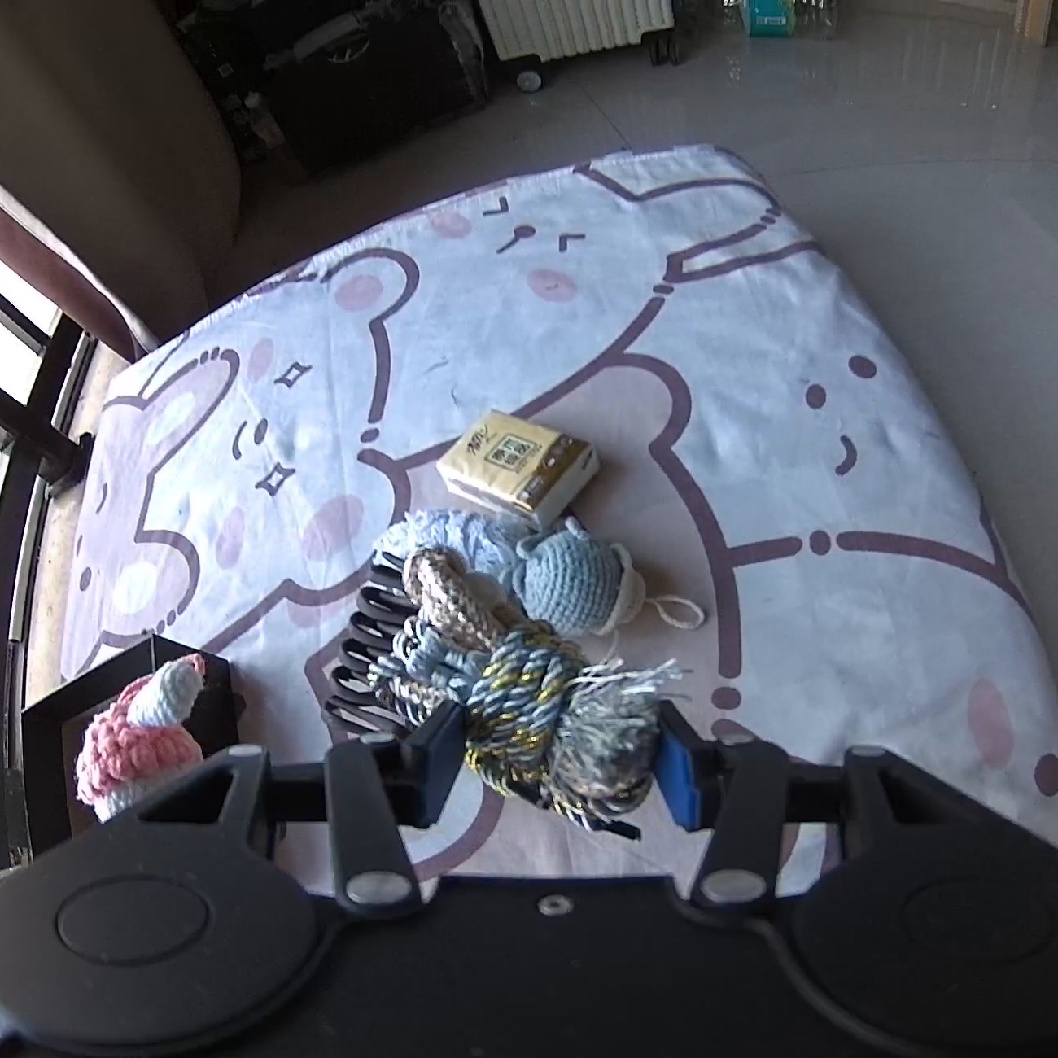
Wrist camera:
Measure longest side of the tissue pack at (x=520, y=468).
8.0 cm
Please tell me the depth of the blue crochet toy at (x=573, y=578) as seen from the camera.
27.0 cm
